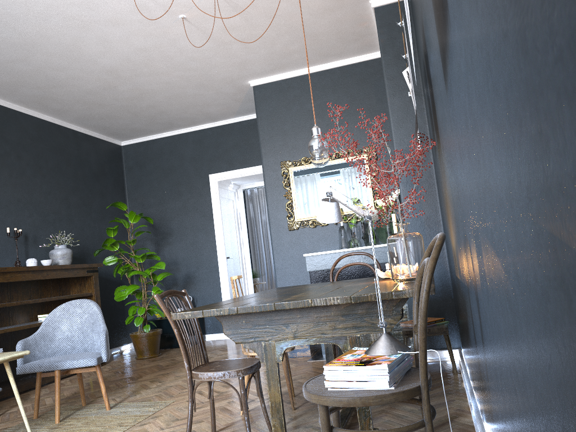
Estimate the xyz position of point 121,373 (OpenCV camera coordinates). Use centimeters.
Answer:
(-169, 152, 507)

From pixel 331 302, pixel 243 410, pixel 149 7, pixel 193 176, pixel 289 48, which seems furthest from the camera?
pixel 193 176

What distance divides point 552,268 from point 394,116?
3745 millimetres

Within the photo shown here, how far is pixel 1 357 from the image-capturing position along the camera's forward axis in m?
2.88

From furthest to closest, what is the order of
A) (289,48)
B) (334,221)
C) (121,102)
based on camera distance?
1. (121,102)
2. (289,48)
3. (334,221)

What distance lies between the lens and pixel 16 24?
12.8ft

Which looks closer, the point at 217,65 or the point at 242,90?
the point at 217,65

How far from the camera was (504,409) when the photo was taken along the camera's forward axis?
49.7 inches

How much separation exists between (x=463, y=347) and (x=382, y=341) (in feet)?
6.29

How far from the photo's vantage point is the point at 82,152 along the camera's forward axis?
6.54 metres

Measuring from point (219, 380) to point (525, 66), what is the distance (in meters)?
2.19

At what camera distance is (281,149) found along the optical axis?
5.54m

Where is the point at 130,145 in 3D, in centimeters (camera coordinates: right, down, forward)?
(-234, -116, 739)

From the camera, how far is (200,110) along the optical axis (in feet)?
21.1

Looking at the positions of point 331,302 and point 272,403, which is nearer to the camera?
point 331,302

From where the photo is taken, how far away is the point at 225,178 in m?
6.92

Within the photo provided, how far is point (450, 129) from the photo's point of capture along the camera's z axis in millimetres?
1724

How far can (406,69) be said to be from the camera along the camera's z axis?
332cm

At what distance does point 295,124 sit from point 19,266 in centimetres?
323

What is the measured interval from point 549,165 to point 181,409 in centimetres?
330

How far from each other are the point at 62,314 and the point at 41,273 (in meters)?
1.39

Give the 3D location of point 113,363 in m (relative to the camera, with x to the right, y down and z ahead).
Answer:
(-2.03, 1.62, 5.82)

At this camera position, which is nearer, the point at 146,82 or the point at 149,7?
the point at 149,7
